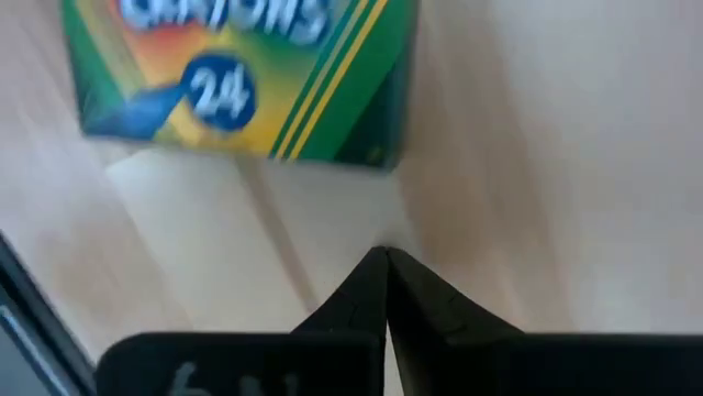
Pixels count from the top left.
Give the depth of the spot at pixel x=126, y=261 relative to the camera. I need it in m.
0.109 m

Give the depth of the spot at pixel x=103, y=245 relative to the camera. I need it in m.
0.108 m

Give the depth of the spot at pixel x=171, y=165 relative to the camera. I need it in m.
0.100 m

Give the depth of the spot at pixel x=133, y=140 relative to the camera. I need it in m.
0.097 m

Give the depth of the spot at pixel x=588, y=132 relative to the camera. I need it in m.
0.091 m

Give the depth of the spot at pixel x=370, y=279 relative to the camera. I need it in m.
0.079 m

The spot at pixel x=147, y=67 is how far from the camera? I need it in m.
0.092 m

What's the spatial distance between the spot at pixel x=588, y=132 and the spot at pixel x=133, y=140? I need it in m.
0.122 m

